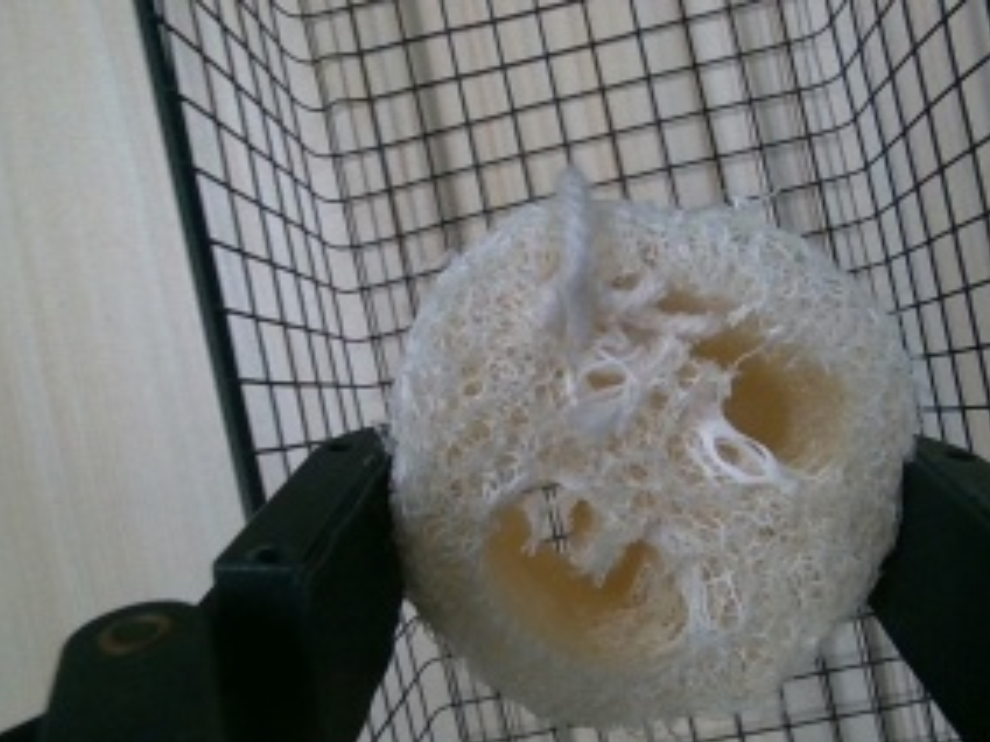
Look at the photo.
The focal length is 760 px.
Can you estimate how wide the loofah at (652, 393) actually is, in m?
0.058 m
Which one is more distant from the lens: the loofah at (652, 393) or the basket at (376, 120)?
the basket
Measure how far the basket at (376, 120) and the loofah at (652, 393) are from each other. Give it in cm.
16.7 cm
